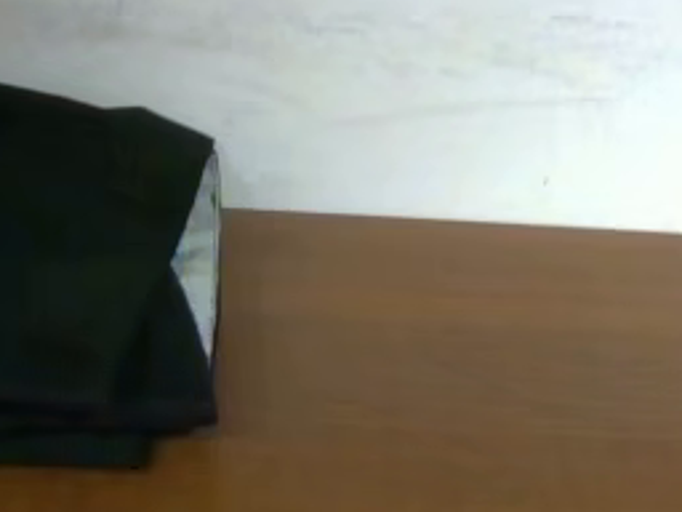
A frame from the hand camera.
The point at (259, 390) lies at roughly 17 in from the camera.
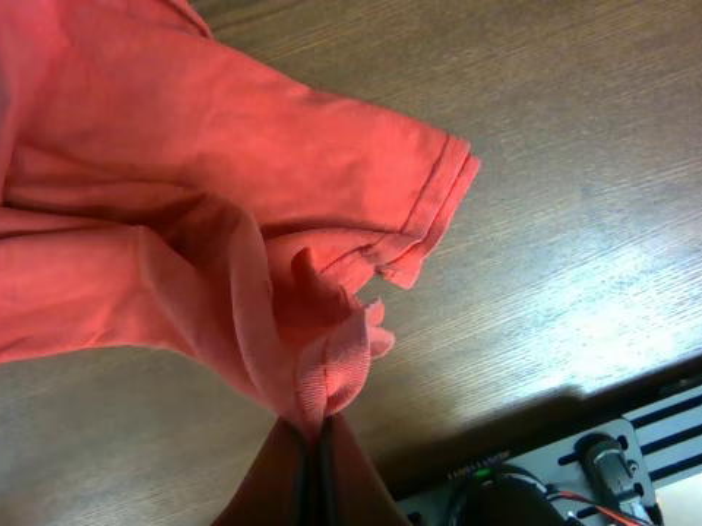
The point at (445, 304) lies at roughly 13 in from the camera.
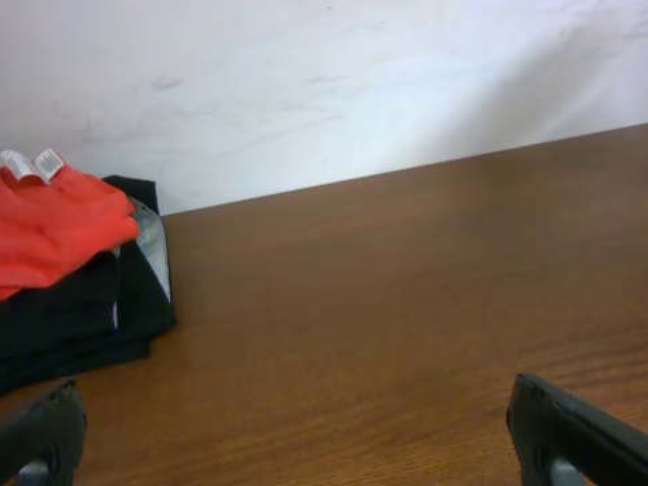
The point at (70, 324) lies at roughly 13 in from the camera.
